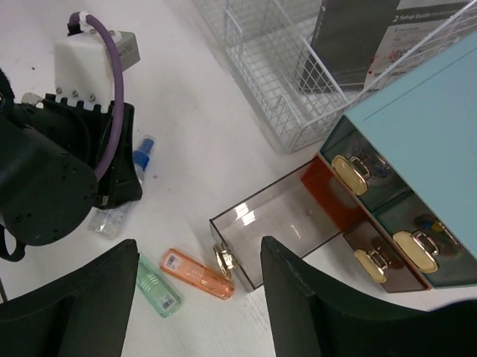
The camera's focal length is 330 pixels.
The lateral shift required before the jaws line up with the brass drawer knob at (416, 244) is 16.7 centimeters right.
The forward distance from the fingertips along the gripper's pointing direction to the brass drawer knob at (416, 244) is 5.9 centimeters.
